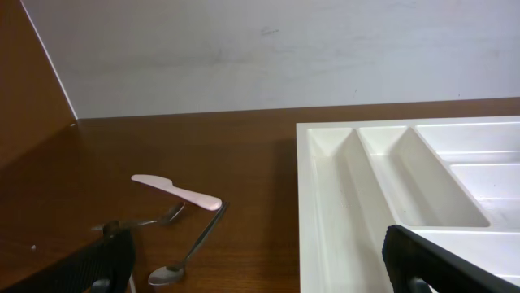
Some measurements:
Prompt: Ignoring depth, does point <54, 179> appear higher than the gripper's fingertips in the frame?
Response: yes

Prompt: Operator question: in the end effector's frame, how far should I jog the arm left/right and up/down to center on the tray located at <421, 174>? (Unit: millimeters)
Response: 215 millimeters to the right, 115 millimeters down

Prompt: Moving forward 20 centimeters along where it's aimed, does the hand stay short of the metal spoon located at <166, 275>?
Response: no

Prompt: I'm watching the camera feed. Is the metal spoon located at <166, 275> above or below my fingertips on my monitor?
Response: below

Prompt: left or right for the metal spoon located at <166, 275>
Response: left

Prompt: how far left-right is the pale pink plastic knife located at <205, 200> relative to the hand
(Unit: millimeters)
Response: 77 millimeters to the left

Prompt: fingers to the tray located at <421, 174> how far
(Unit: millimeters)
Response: 334 millimeters

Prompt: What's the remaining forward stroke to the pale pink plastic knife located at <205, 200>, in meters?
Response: 0.224 meters

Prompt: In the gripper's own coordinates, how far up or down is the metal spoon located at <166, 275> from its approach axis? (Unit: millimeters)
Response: 163 millimeters down

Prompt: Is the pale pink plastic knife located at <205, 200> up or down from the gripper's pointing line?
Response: down

